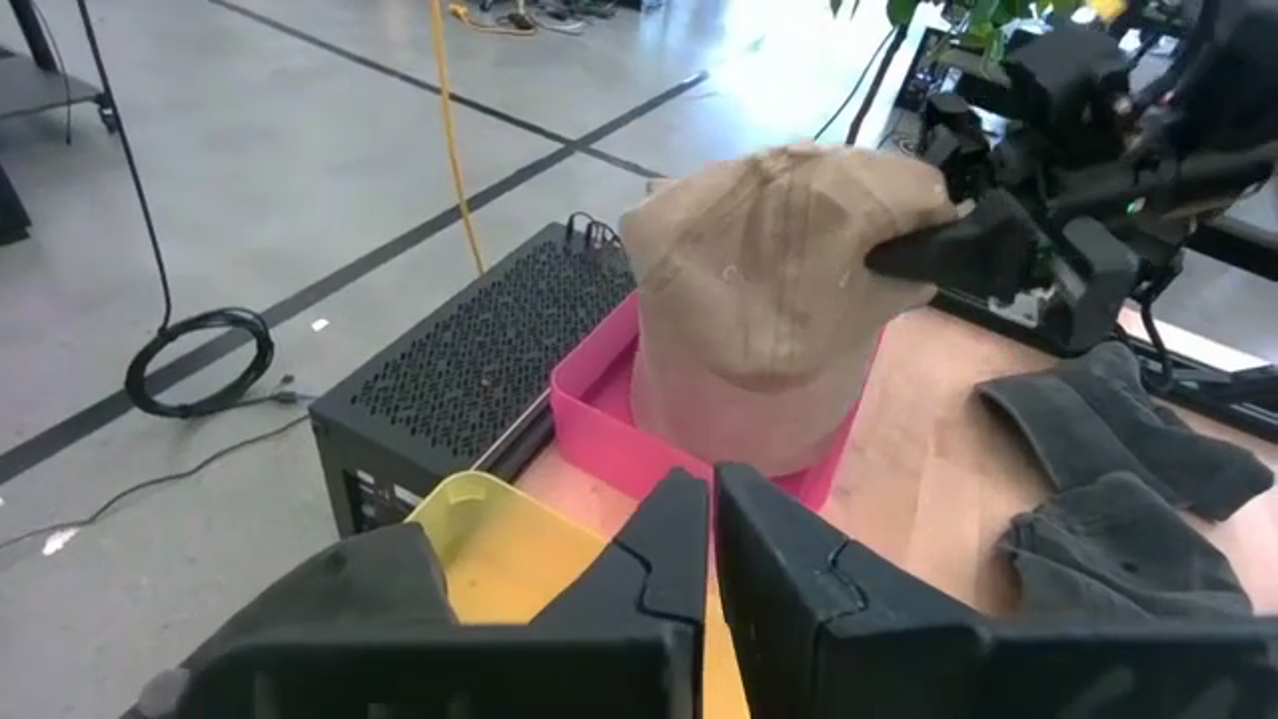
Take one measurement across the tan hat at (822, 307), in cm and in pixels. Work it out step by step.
Real size ≈ 16.0 cm
Endpoints: (642, 318), (925, 301)
Size in the image = sqrt((925 - 642)^2 + (318 - 301)^2) = 284 px
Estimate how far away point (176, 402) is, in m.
1.407
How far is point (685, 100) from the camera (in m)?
3.355
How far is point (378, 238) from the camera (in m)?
2.036
